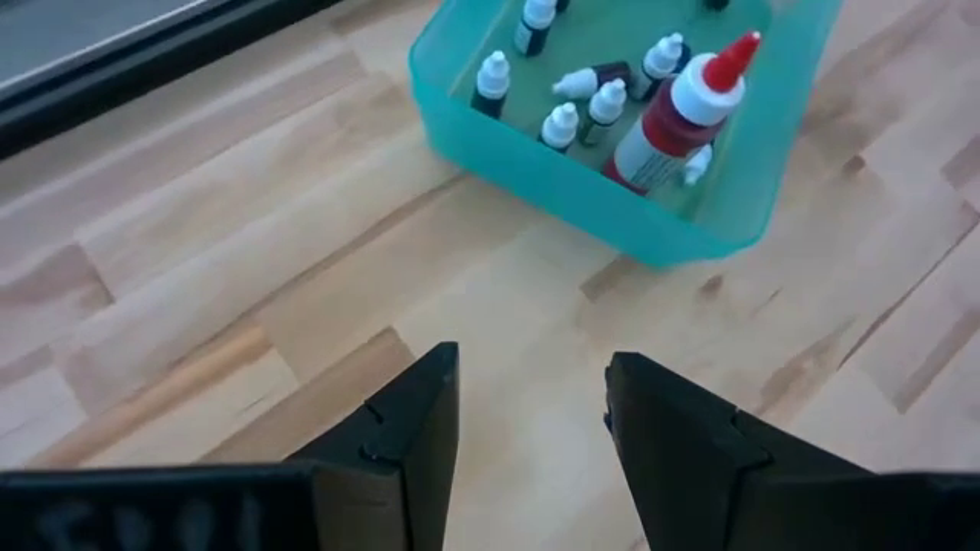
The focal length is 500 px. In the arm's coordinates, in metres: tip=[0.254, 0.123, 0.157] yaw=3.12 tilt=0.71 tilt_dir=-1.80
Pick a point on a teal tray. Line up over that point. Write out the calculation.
Teal tray: at (559, 178)
Spot straight below the gripper: (461, 419)
Error right in the image ~ 0.040 m
Error up in the image ~ 0.110 m
Image right, in the arm's axes = (cos(yaw), sin(yaw)) = (cos(3.12), sin(3.12)) = (-1.000, 0.022)
Image up, in the arm's axes = (-sin(yaw), cos(yaw)) = (-0.022, -1.000)
Move = error right * image right + error up * image up = 0.040 * (-1.000, 0.022) + 0.110 * (-0.022, -1.000) = (-0.042, -0.109) m
New position = tip + move = (0.254, 0.123) + (-0.042, -0.109) = (0.212, 0.014) m
Distance to move = sqrt((-0.042)**2 + (-0.109)**2) = 0.117 m
Lined up already (within 0.02 m)? 0.117 >= 0.02, so no
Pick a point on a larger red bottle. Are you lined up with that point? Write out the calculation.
Larger red bottle: at (695, 101)
Spot straight below the gripper: (461, 419)
Error right in the image ~ 0.086 m
Error up in the image ~ 0.124 m
Image right, in the arm's axes = (cos(yaw), sin(yaw)) = (cos(3.12), sin(3.12)) = (-1.000, 0.022)
Image up, in the arm's axes = (-sin(yaw), cos(yaw)) = (-0.022, -1.000)
Move = error right * image right + error up * image up = 0.086 * (-1.000, 0.022) + 0.124 * (-0.022, -1.000) = (-0.089, -0.122) m
New position = tip + move = (0.254, 0.123) + (-0.089, -0.122) = (0.165, 0.001) m
Distance to move = sqrt((-0.089)**2 + (-0.122)**2) = 0.151 m
Lined up (within 0.02 m)? 0.151 >= 0.02, so no
